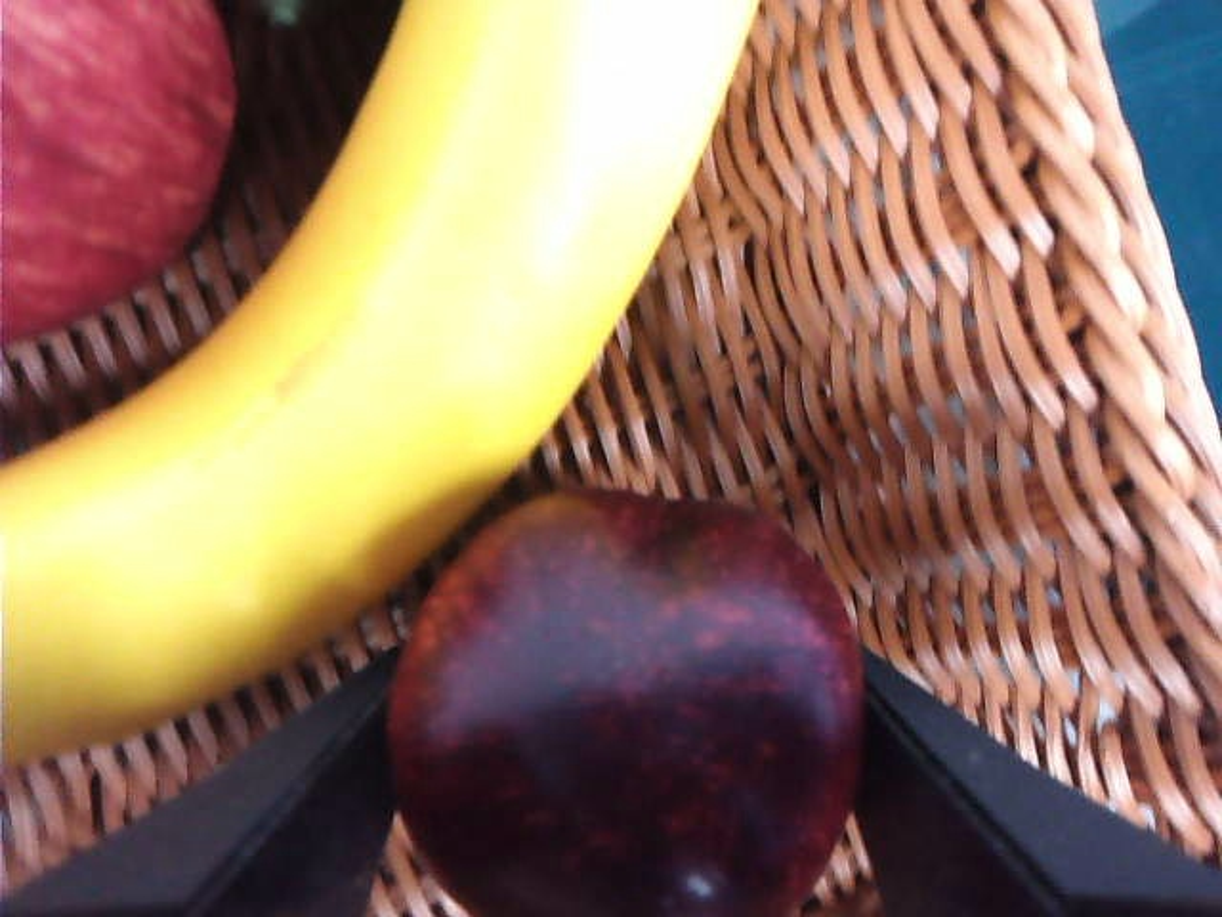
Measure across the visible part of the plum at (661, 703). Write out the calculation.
True size ≈ 5.3 cm
Endpoints: (390, 703), (862, 703)
Size in pixels = 862 − 390 = 472 px
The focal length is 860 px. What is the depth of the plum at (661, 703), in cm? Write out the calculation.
Distance from the camera = focal length × true size ÷ size in pixels = 860 × 5.3 ÷ 472 = 9.7 cm
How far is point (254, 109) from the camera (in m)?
0.136
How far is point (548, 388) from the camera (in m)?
0.112
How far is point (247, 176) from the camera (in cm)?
13.8
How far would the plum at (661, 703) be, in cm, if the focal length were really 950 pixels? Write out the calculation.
Distance from the camera = focal length × true size ÷ size in pixels = 950 × 5.3 ÷ 472 = 10.7 cm
